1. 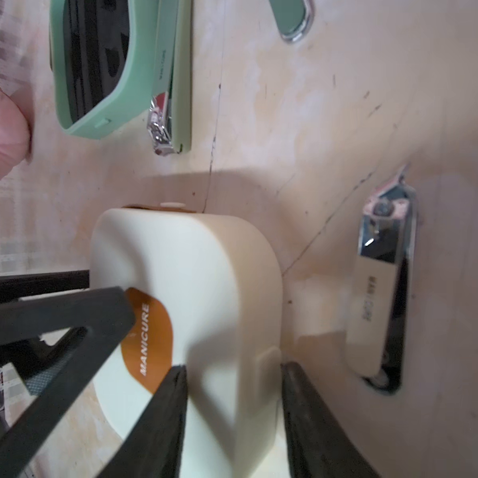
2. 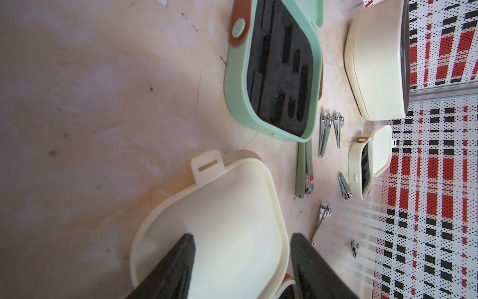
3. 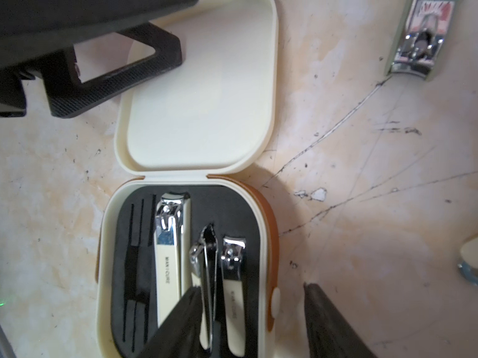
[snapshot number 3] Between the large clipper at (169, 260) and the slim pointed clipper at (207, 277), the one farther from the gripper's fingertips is the large clipper.
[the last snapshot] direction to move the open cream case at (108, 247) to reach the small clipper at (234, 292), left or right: right
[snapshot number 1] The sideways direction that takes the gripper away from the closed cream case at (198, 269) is right.
